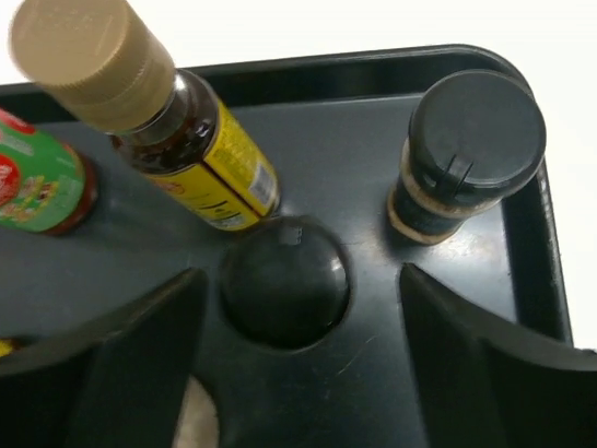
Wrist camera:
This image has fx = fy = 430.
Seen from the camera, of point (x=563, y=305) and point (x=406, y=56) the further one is point (x=406, y=56).
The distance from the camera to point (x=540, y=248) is 19.9 cm.
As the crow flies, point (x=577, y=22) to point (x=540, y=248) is 14.0 cm.
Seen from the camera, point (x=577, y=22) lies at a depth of 23.6 cm.
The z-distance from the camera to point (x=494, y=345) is 7.6 cm.
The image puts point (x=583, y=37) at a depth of 23.4 cm.
